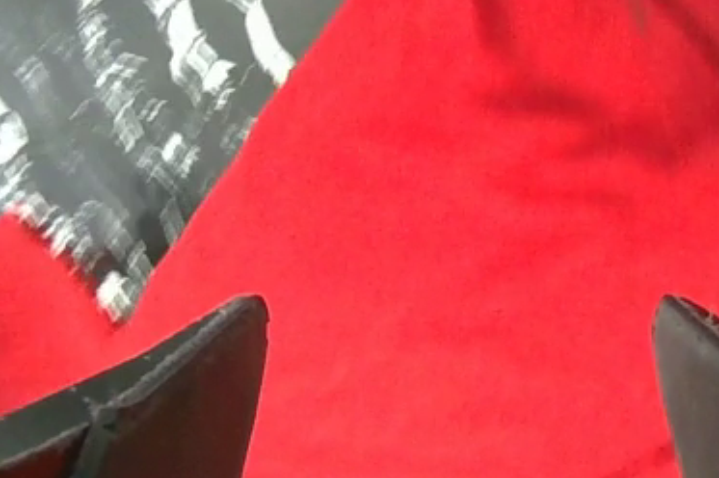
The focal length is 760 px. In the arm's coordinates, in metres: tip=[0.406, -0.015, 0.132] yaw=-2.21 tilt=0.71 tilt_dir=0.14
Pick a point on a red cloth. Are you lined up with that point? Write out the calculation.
Red cloth: at (546, 130)
Going straight down, the gripper lands at: (646, 158)
Gap right in the picture ≈ -0.034 m
Gap up in the picture ≈ 0.006 m
Picture right, in the arm's axes = (cos(yaw), sin(yaw)) = (cos(-2.21), sin(-2.21)) = (-0.597, -0.803)
Picture up, in the arm's axes = (-sin(yaw), cos(yaw)) = (0.803, -0.597)
Move = gap right * picture right + gap up * picture up = -0.034 * (-0.597, -0.803) + 0.006 * (0.803, -0.597) = (0.025, 0.024) m
Goal = tip + move = (0.406, -0.015) + (0.025, 0.024) = (0.431, 0.009) m
Distance to move = sqrt(0.025^2 + 0.024^2) = 0.035 m
Lined up (within 0.02 m)? 0.035 >= 0.02, so no
